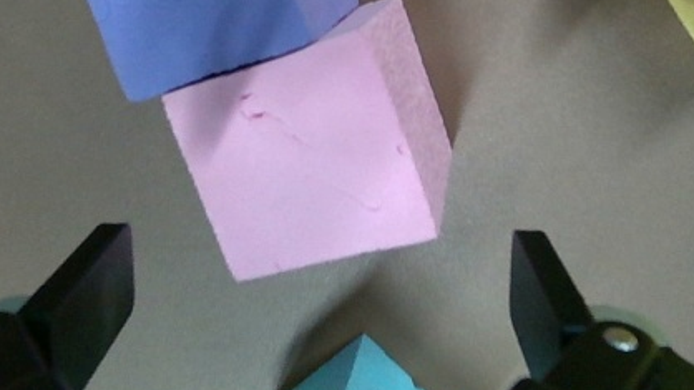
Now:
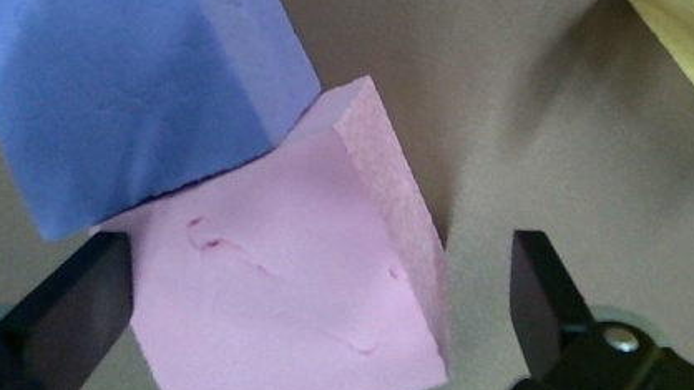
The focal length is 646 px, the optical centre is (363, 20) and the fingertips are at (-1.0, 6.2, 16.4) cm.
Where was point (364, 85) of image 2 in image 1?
[392, 1]
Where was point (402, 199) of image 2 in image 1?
[416, 98]
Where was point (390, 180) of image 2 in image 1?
[407, 80]
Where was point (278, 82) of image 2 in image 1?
out of view
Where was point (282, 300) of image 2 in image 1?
[310, 163]
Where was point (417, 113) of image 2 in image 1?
[438, 29]
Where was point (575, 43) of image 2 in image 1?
out of view
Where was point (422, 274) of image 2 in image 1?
[425, 157]
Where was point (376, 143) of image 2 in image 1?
[397, 49]
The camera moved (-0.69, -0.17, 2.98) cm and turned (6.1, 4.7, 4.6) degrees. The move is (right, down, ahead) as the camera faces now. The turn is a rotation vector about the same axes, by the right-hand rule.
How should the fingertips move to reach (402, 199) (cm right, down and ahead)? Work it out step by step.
In image 1: (416, 98)
Lens distortion: small
With the camera's turn undone = (416, 98) rotated by (-6.1, -4.7, -4.6) degrees = (372, 166)
Disparity in y = 166 - 199 = -33 px
Pixels from centre = 166 - 20 = 146 px
Depth = (focal length * move down - pixels from centre * move ahead) / disparity = (646 * (-0.17) - 146 * 2.98) / (-33) = (-109.82 - 435.08) / (-33) = -544.9 / (-33) = 16.5 cm
Right of the camera = (x - centre x) * depth / focal length = (402 - 363) * 16.5 / 646 = 1.0 cm
Down from the camera = (y - centre y) * depth / focal length = (199 - 20) * 16.5 / 646 = 4.6 cm
Offset = (right, down, depth) - fingertips = (1.0, 4.6, 16.5) - (-1.0, 6.2, 16.4) = (2.0, -1.6, 0.1) cm
Is that point where the fingertips would close? maybe
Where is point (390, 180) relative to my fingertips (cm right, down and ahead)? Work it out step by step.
In image 1: (407, 80)
Lens distortion: small
With the camera's turn undone = (407, 80) rotated by (-6.1, -4.7, -4.6) degrees = (362, 148)
Disparity in y = 148 - 180 = -32 px
Pixels from centre = 148 - 20 = 128 px
Depth = (focal length * move down - pixels from centre * move ahead) / disparity = (646 * (-0.17) - 128 * 2.98) / (-32) = (-109.82 - 381.44) / (-32) = -491.26 / (-32) = 15.4 cm
Right of the camera = (x - centre x) * depth / focal length = (390 - 363) * 15.4 / 646 = 0.6 cm
Down from the camera = (y - centre y) * depth / focal length = (180 - 20) * 15.4 / 646 = 3.8 cm
Offset = (right, down, depth) - fingertips = (0.6, 3.8, 15.4) - (-1.0, 6.2, 16.4) = (1.6, -2.4, -1.0) cm
Is that point where the fingertips would close? no
